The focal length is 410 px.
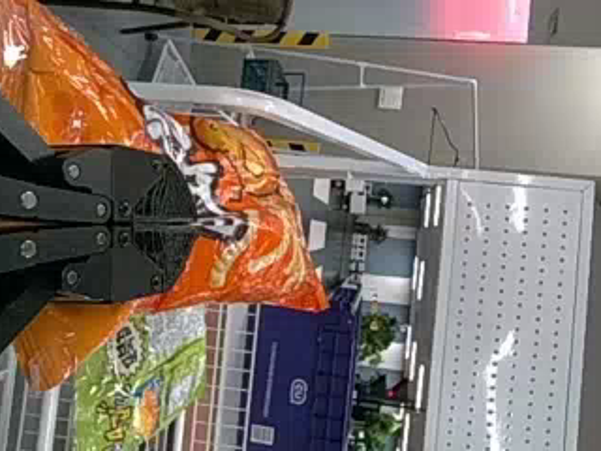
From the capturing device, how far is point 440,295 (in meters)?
0.537

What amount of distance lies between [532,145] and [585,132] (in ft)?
0.885

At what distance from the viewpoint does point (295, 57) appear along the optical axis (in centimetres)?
223.6

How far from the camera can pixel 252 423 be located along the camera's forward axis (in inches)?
48.09

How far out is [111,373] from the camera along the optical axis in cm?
36.9

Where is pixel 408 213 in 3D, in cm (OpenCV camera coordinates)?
(221.5, -25.0, 817.7)

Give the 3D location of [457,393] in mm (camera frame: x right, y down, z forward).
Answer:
(209, 224, 525)

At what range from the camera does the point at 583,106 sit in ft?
6.411

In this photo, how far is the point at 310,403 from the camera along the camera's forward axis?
119.8 cm

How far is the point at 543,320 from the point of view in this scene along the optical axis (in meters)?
0.512

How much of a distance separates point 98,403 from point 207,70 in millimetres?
2265

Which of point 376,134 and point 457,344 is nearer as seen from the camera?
point 457,344

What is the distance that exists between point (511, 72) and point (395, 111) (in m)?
0.648

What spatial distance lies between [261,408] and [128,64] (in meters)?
1.605

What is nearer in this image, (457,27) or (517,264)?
(517,264)

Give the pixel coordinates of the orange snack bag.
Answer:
[258,217]

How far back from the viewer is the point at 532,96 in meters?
2.007

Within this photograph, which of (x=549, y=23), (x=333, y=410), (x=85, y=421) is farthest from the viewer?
(x=549, y=23)
